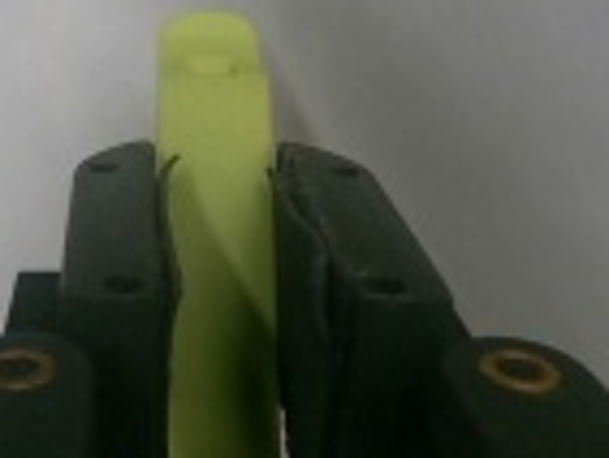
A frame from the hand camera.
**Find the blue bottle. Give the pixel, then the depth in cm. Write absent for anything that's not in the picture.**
absent

